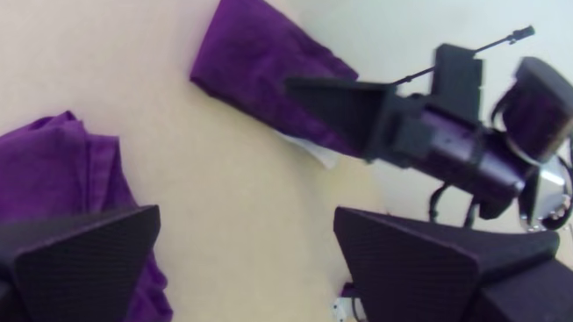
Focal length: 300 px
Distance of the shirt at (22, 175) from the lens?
Close to 18.7 centimetres.
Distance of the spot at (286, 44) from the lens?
Close to 43.7 centimetres.
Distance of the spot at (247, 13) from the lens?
Close to 39.8 centimetres.
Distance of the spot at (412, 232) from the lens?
Close to 7.0 centimetres.
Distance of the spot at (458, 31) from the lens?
Close to 142.0 centimetres.
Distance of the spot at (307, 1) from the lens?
Close to 137.3 centimetres.
